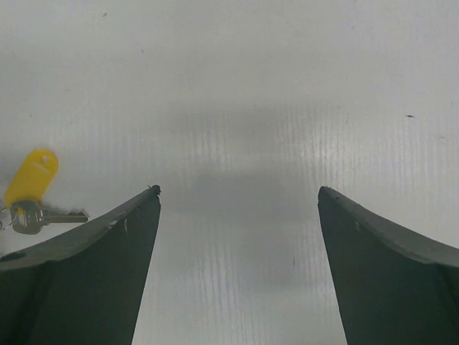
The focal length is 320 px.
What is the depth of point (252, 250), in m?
0.21
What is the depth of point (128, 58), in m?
0.22
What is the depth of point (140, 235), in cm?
11.9
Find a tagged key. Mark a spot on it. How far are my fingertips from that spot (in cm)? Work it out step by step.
Where the fingertips would meet: at (236, 193), depth ≈ 14.9 cm
Tagged key: at (33, 178), depth ≈ 21.9 cm
Forward = object depth - fingertip depth = 21.9 - 14.9 = 7.0 cm
Right of the fingertips ≈ -14.2 cm
Down from the fingertips ≈ -0.2 cm
Total distance = √(forward² + right² + down²) = √(7.0² + (-14.2)² + (-0.2)²) = 15.8 cm
